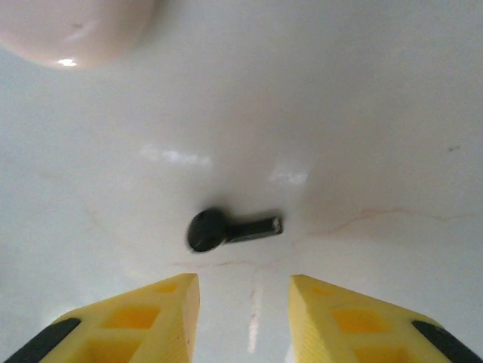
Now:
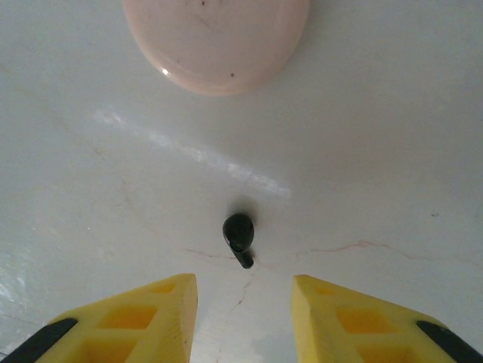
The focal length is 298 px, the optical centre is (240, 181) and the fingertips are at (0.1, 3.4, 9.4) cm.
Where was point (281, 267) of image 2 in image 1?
[279, 264]
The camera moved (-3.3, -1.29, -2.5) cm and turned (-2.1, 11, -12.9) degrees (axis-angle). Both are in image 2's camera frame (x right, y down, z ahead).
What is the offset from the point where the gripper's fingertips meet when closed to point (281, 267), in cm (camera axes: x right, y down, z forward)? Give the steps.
Same point in image 1: (279, 264)
Lens distortion: small
Without the rotation = (279, 264) rotated by (2.1, -11, 12.9) degrees = (204, 252)
Parallax in x = 204 - 281 = -77 px
Pixels from centre = 204 - 240 = -36 px
Depth = (focal length × move right - pixels from centre × move ahead) / parallax = (298 × (-3.3) - (-36) × (-2.5)) / (-77) = (-983.4 - 90) / (-77) = -1073.4 / (-77) = 13.9 cm
Right of the camera = (x - centre x) × depth / focal length = (281 - 240) × 13.9 / 298 = 1.9 cm
Down from the camera = (y - centre y) × depth / focal length = (267 - 181) × 13.9 / 298 = 4.0 cm
Offset = (right, down, depth) - fingertips = (1.9, 4.0, 13.9) - (0.1, 3.4, 9.4) = (1.8, 0.6, 4.5) cm
Would the fingertips close on that exact spot? no
